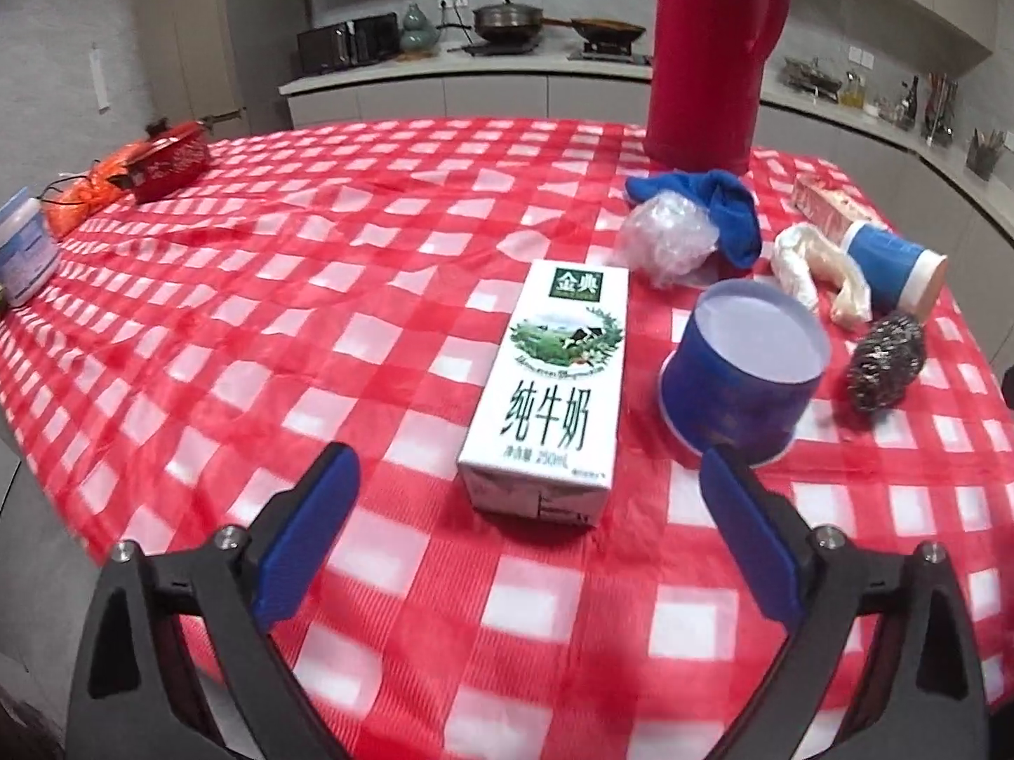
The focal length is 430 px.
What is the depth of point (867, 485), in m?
0.15
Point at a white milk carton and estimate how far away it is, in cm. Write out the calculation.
Location: (549, 382)
Endpoints: (487, 380), (620, 399)
Size in pixels = √((620 − 487)² + (399 − 380)²) = 134 px
True size ≈ 5.1 cm
Distance from the camera = focal length × true size / size in pixels = 430 × 5.1 / 134 = 16.4 cm
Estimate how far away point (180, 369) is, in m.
0.22
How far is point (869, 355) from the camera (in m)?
0.18
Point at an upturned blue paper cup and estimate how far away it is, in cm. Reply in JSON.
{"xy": [738, 375], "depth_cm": 15.2}
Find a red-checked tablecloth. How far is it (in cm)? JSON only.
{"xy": [257, 340], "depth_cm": 23.7}
